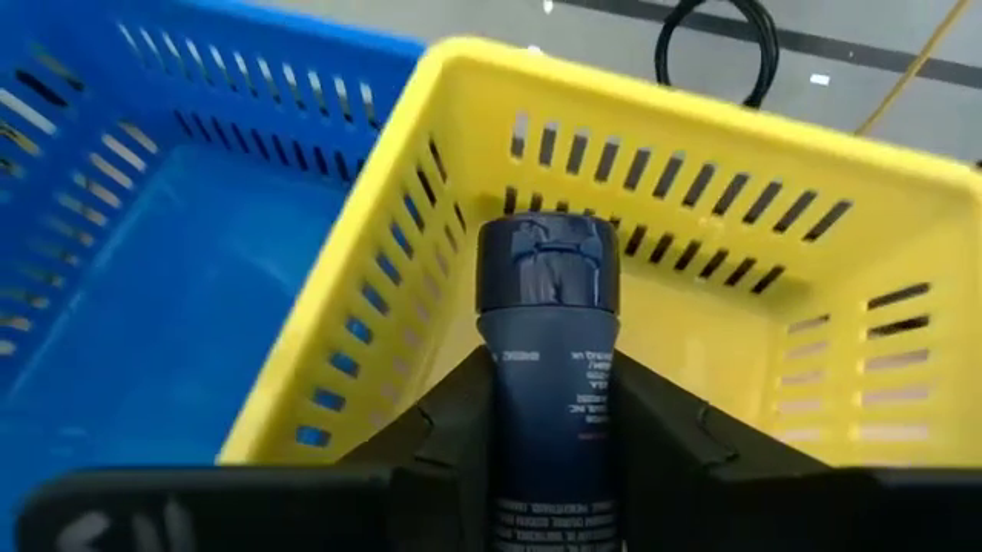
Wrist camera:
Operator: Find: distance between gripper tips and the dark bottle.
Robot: 2 cm.
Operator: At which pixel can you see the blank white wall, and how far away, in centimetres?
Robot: I don't see any blank white wall in this image.
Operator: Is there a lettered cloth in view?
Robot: No.
